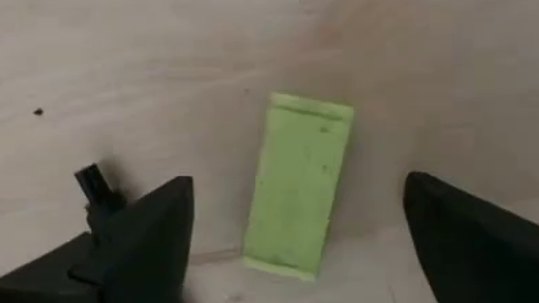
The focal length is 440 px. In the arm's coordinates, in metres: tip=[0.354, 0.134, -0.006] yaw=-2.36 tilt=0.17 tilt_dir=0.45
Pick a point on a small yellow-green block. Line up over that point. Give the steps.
Small yellow-green block: at (295, 187)
Spot straight below the gripper: (299, 191)
Offset right in the image ≈ -0.001 m
Offset up in the image ≈ 0.001 m
Image right, in the arm's axes = (cos(yaw), sin(yaw)) = (cos(-2.36), sin(-2.36)) = (-0.710, -0.704)
Image up, in the arm's axes = (-sin(yaw), cos(yaw)) = (0.704, -0.710)
Move = offset right × image right + offset up × image up = -0.001 × (-0.710, -0.704) + 0.001 × (0.704, -0.710) = (0.001, 0.000) m
Target = tip + move = (0.354, 0.134) + (0.001, 0.000) = (0.355, 0.134) m
Distance to move = √(0.001² + 0.000²) = 0.001 m
Already lined up (within 0.02 m)? 0.001 < 0.02, so yes
